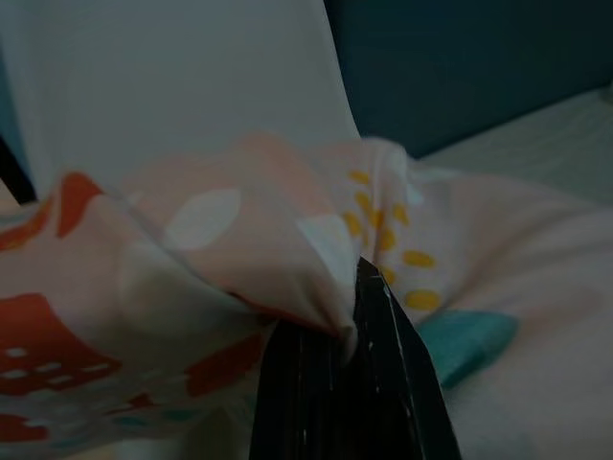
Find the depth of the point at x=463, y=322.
104 mm
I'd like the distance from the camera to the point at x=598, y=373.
90 mm
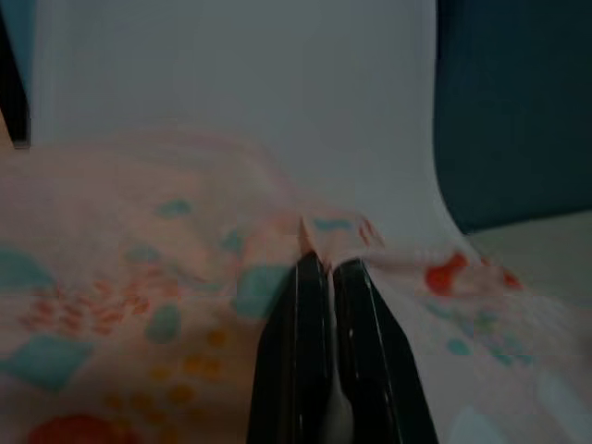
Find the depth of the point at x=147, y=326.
103 mm
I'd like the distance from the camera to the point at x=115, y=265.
118 mm
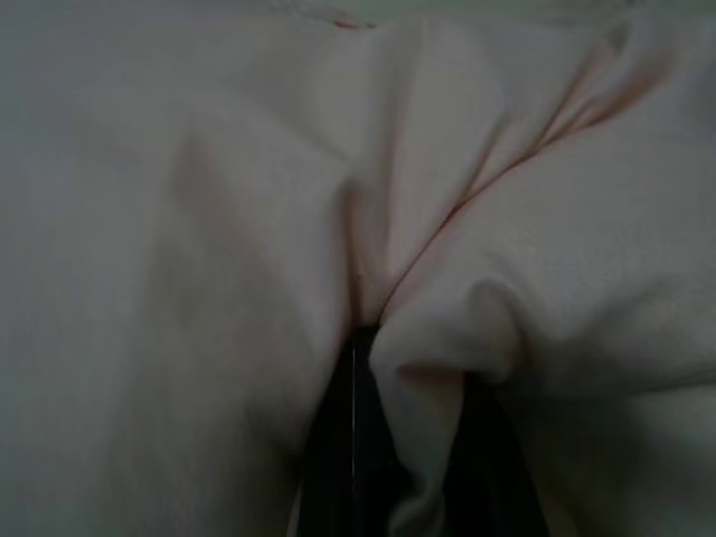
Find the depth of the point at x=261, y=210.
87 mm
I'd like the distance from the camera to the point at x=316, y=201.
85 mm
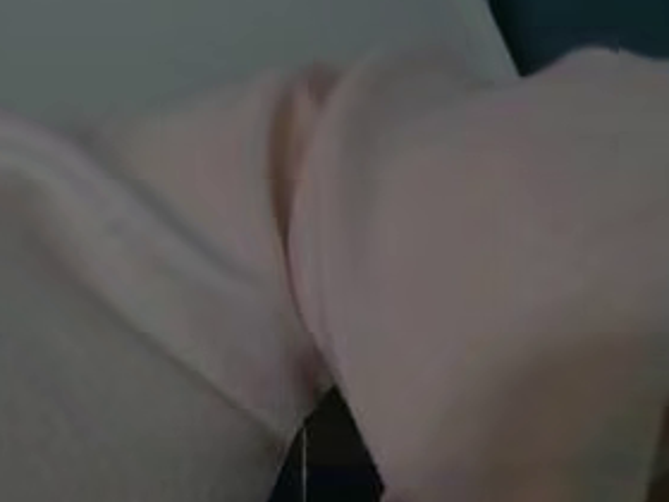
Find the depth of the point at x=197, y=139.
123 mm
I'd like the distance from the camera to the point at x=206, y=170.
119 mm
